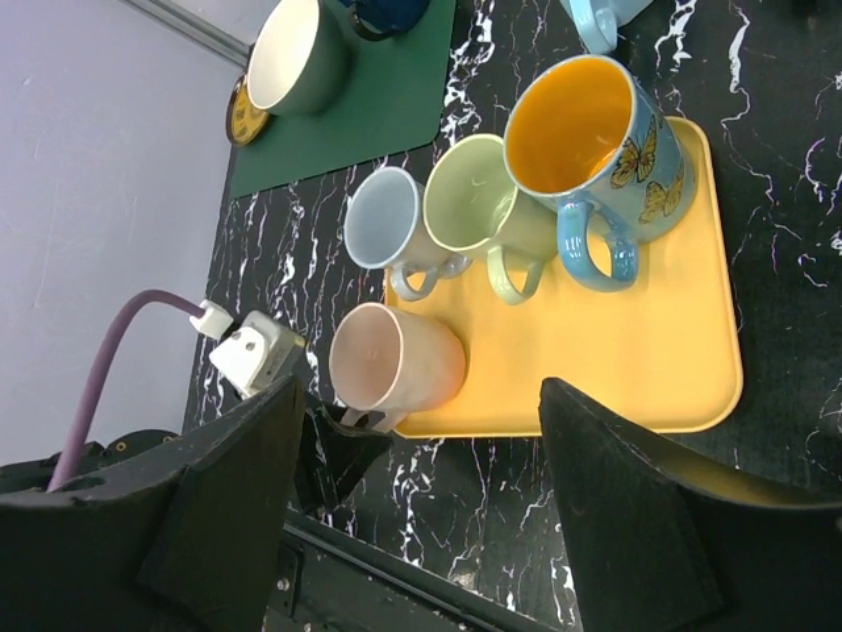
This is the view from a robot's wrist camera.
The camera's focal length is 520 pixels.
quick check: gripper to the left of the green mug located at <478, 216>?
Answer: Yep
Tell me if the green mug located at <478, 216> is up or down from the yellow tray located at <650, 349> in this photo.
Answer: Up
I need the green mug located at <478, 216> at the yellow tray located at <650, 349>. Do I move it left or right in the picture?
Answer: Right
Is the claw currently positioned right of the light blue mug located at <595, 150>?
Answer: Nope
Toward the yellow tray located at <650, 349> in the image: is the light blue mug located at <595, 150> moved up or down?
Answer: Down
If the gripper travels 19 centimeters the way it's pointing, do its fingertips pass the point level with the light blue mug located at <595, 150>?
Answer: Nope
